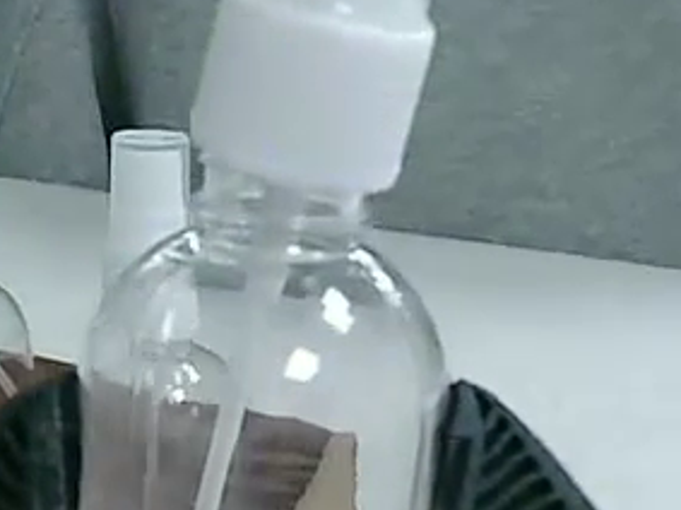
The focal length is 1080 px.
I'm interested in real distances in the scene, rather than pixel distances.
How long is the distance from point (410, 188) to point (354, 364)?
0.36 m

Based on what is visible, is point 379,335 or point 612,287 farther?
point 612,287

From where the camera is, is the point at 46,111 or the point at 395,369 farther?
the point at 46,111

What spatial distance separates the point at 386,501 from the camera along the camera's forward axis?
0.404 ft

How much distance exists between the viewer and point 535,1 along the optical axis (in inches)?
16.51

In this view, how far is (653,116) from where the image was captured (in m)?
0.43

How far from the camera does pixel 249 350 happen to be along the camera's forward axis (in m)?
0.12

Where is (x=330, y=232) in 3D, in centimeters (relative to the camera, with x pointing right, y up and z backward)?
(-0.1, 0.2, -11.1)

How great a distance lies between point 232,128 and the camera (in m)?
0.10

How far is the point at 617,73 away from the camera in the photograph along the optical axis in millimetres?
424

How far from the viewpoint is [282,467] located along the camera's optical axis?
0.12 meters

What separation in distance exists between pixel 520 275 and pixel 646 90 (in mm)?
93

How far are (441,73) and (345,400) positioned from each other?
342 mm

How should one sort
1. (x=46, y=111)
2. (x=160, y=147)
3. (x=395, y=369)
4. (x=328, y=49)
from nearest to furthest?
(x=328, y=49), (x=395, y=369), (x=160, y=147), (x=46, y=111)

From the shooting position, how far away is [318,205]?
10.7 cm

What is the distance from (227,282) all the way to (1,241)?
420 mm

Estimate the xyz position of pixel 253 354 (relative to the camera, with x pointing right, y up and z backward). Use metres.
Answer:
(-0.009, -0.011, -0.116)

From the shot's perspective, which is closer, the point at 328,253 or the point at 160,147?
the point at 328,253

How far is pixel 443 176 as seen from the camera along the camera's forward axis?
0.47m

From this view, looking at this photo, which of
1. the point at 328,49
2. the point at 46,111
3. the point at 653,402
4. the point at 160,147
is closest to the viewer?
the point at 328,49

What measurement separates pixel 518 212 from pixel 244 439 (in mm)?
363

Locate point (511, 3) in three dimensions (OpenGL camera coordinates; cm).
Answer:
(6.6, 9.7, -42.2)

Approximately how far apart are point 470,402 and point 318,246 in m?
0.03
